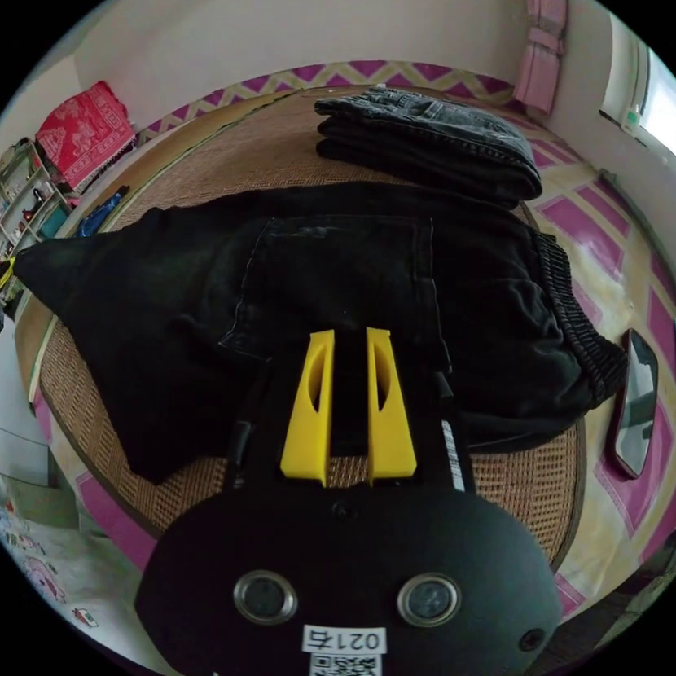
Query: In this picture, how far from the camera is the point at [188, 155]? Answer in mm. Digits only.
Result: 669
Query: Which is farther from the spot the photo was taken from, the point at [212, 158] or the point at [314, 214]?
Result: point at [212, 158]
Query: Could you estimate how far the point at [322, 200] is from the camera? Answer in mm. Digits only.
Result: 304
Query: Is the point at [490, 182] out past 160 mm from the camera? Yes or no?
Result: Yes
